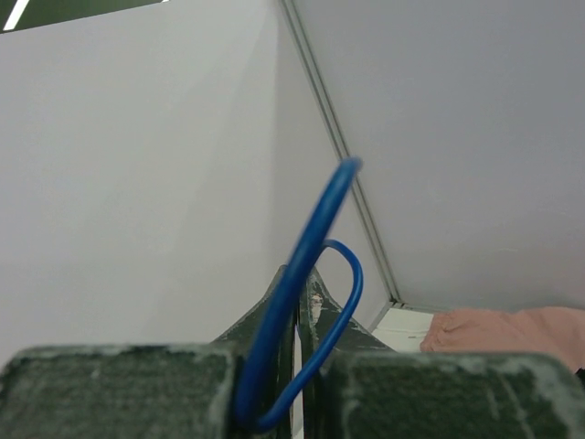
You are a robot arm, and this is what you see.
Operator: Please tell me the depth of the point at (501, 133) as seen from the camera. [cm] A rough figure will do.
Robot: 81 centimetres
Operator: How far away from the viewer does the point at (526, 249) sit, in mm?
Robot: 899 millimetres
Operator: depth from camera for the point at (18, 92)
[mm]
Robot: 602 millimetres
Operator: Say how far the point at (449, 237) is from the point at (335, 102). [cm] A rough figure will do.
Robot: 46 centimetres
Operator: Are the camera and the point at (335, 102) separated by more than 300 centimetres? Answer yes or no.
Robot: no
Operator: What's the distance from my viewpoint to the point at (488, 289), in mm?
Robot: 1016 millimetres
